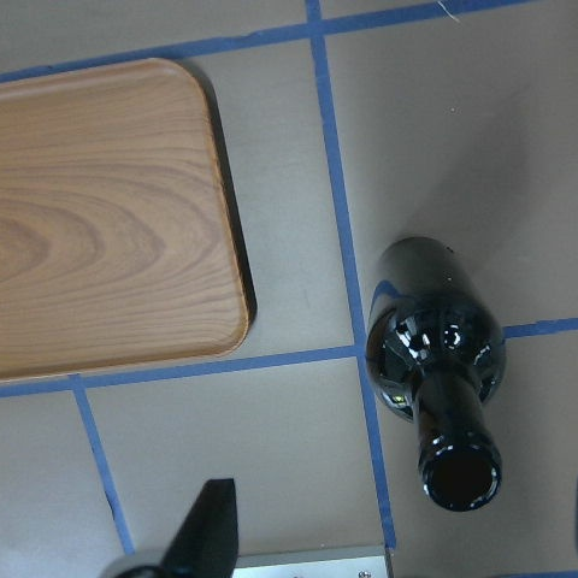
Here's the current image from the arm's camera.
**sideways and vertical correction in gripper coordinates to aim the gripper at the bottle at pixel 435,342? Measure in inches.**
Right 0.9 in, up 0.8 in.

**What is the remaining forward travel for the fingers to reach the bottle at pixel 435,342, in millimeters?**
Around 107 mm.

